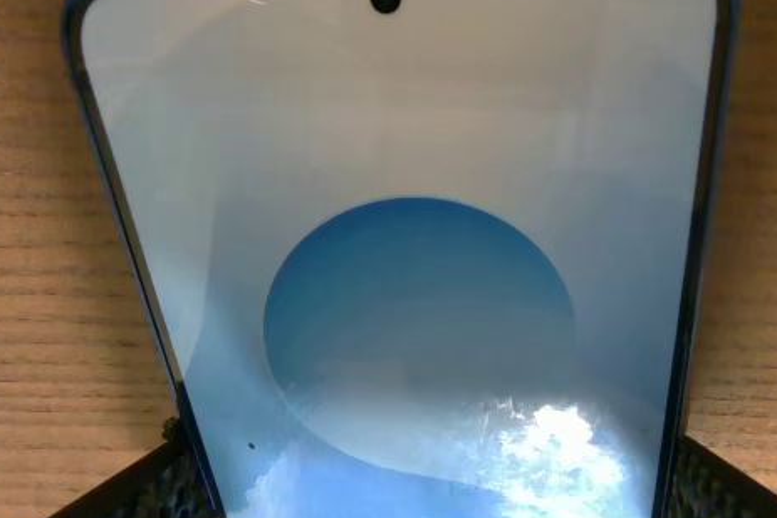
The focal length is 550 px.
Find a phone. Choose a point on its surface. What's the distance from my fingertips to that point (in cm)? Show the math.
Where the fingertips would meet: at (432, 468), depth: about 9.5 cm
Phone: at (406, 148), depth: about 6.9 cm
Forward = object depth - fingertip depth = 6.9 - 9.5 = -2.6 cm
Right of the fingertips: about -0.3 cm
Down from the fingertips: about -5.0 cm
Straight-line distance = sqrt(forward^2 + right^2 + down^2) = sqrt((-2.6)^2 + (-0.3)^2 + (-5.0)^2) = 5.6 cm
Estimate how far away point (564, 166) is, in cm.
6.9
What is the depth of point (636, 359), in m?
0.08
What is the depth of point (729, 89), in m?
0.07
